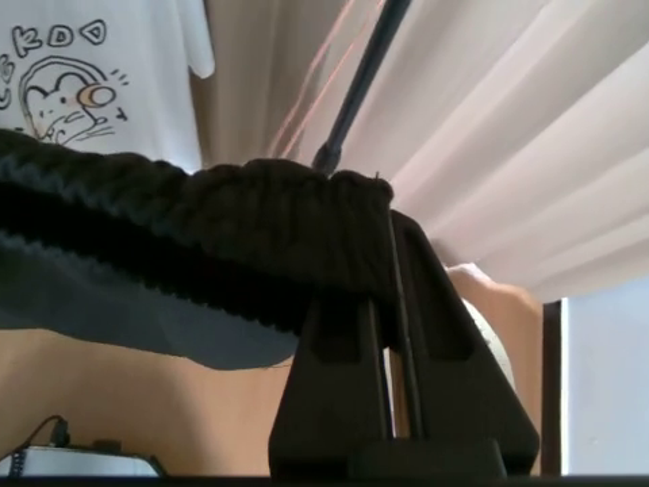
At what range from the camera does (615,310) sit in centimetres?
118.2

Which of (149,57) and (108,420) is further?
(108,420)

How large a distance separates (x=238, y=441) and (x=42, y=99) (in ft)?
3.003

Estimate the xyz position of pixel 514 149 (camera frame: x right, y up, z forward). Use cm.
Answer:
(36.7, 18.2, 82.7)

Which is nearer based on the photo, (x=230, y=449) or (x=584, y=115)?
(x=584, y=115)

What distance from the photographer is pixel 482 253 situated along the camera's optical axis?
134.2cm

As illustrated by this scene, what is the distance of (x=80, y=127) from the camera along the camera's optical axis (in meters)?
0.670

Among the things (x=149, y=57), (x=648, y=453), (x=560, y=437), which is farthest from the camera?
(x=560, y=437)

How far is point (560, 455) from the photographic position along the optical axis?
121.2 cm

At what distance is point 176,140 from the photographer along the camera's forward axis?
83.0 centimetres

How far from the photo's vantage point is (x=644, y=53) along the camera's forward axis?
569mm

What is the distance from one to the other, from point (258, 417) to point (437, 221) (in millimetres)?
717

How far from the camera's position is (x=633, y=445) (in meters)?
1.020

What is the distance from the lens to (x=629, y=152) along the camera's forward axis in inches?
30.05

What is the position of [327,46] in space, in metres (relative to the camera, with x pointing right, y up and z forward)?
(0.006, 0.298, 0.658)

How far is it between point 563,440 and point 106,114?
4.542 ft

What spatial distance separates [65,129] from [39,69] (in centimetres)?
14.1

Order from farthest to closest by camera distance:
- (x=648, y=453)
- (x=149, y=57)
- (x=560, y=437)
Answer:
1. (x=560, y=437)
2. (x=648, y=453)
3. (x=149, y=57)

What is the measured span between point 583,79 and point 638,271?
791mm

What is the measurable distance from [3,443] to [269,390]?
62.6 centimetres

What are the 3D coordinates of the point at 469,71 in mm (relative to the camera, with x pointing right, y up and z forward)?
(228, 270, 672)

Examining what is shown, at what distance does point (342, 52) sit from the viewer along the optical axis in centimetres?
66.7

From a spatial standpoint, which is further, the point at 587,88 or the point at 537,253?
the point at 537,253
